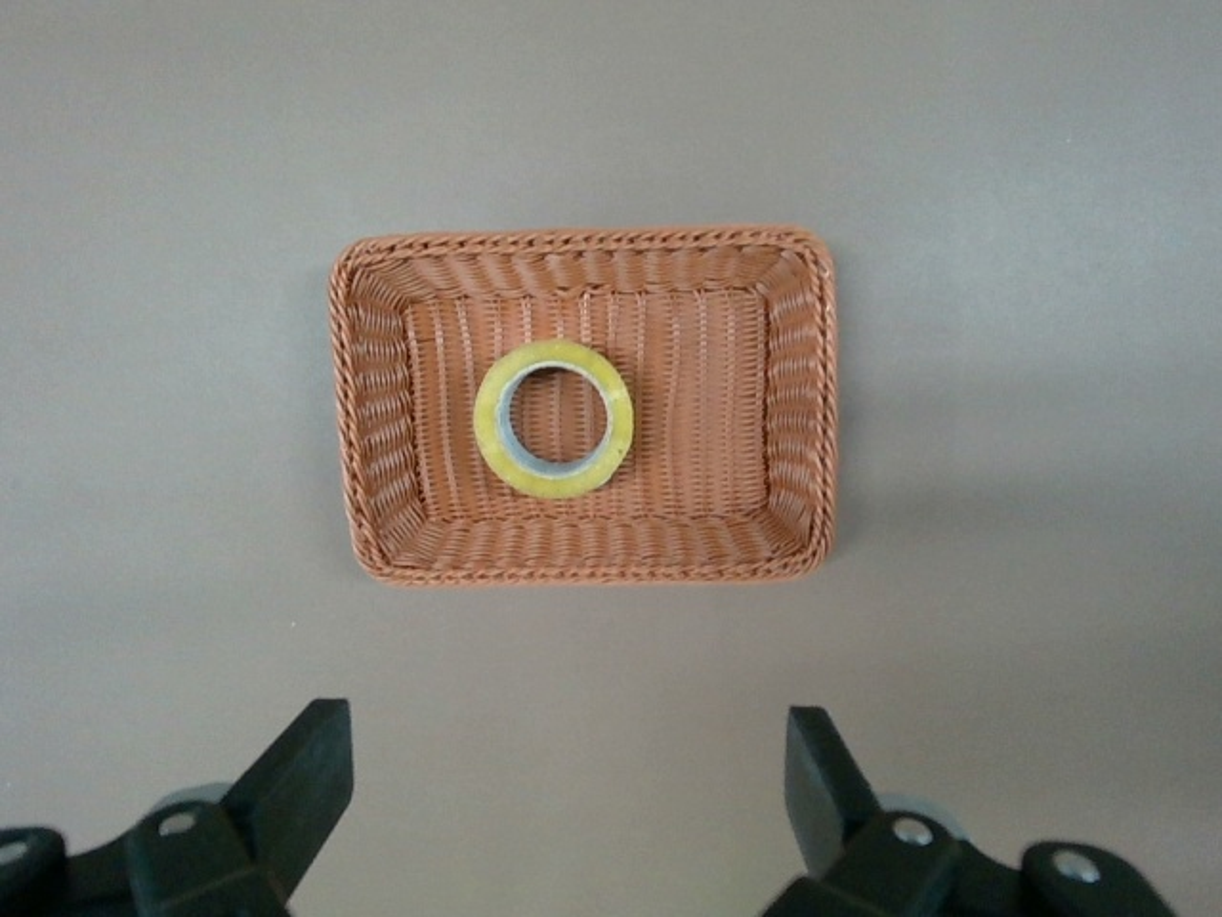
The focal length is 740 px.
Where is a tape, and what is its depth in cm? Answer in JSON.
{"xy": [556, 417], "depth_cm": 57.1}
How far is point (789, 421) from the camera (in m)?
0.543
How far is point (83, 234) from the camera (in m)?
0.558
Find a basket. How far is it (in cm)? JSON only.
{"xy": [373, 413], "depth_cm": 53.6}
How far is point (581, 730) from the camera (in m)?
0.608
